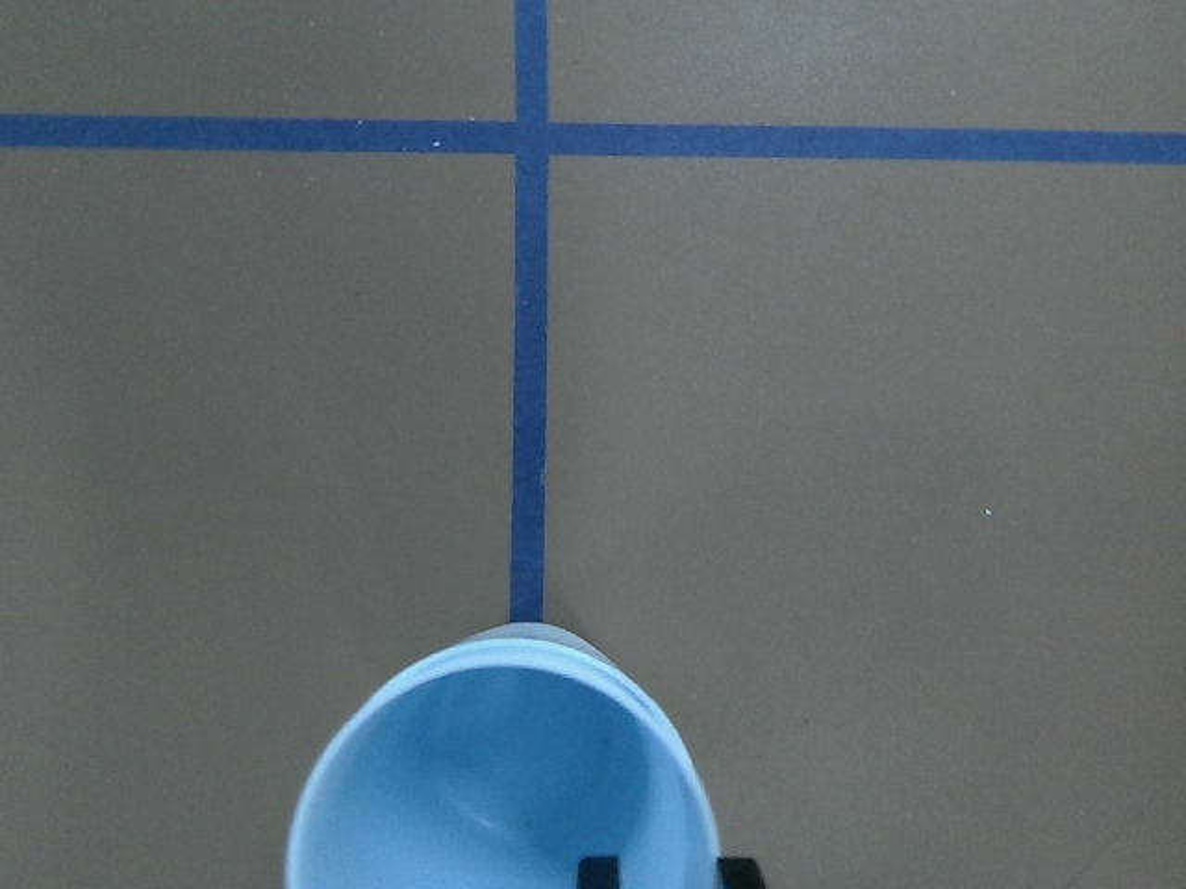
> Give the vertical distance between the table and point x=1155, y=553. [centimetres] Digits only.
0.0
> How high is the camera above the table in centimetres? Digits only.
25.5
